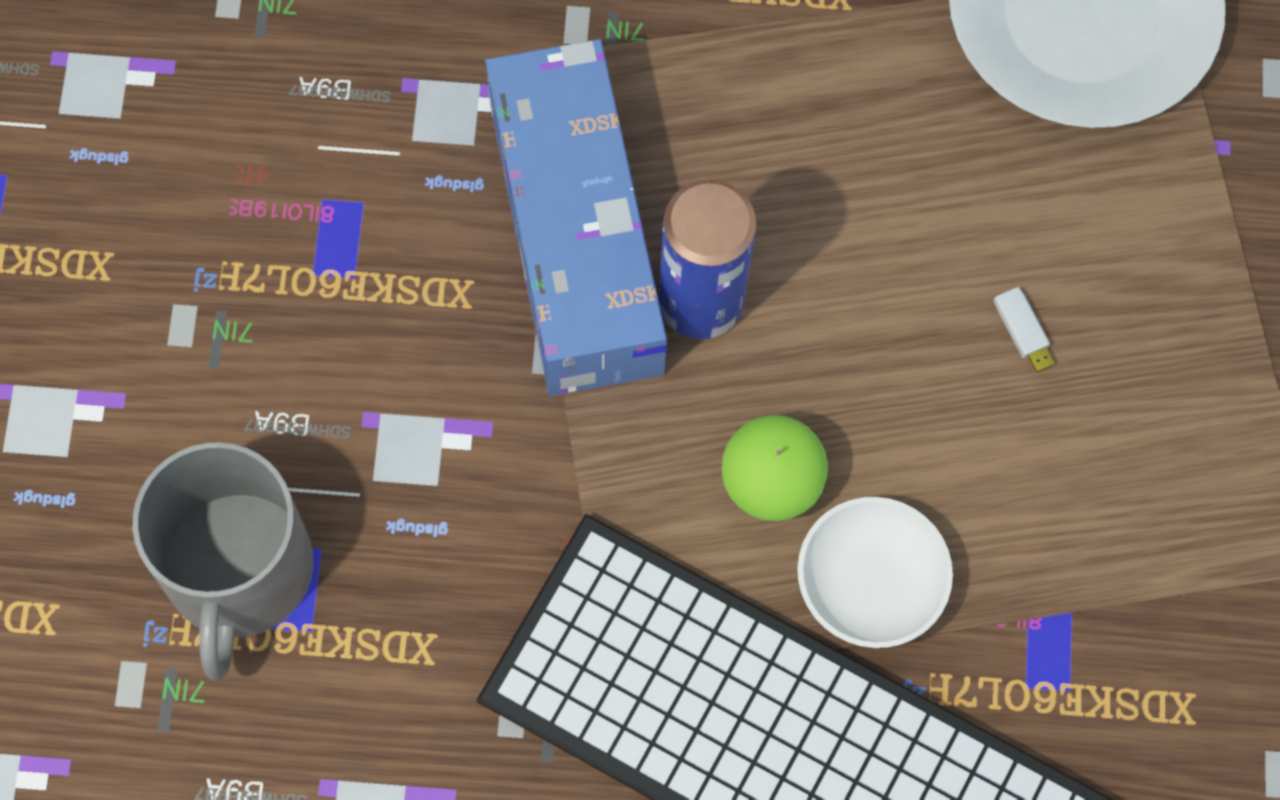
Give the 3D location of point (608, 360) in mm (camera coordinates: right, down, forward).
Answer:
(-19, -24, 1459)

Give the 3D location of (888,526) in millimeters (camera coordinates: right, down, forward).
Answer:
(150, 76, 1469)

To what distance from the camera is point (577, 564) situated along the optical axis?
1.452 metres

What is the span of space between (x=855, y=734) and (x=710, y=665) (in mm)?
94

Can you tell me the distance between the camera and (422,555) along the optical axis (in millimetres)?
1472

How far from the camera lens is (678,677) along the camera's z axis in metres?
1.431

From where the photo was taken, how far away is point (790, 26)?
1.584 m

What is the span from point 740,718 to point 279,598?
10.94 inches

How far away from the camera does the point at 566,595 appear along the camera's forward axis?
1.446 m

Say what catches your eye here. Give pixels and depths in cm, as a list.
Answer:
- mug [223, 544]: 146.8 cm
- box [576, 218]: 146.7 cm

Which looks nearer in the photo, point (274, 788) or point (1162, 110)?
point (274, 788)

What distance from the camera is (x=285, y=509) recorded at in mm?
1468

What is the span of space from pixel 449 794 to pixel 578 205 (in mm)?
359

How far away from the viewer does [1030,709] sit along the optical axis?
1448 mm

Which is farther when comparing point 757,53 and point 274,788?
point 757,53

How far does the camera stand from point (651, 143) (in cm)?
155.6

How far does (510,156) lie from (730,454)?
226mm
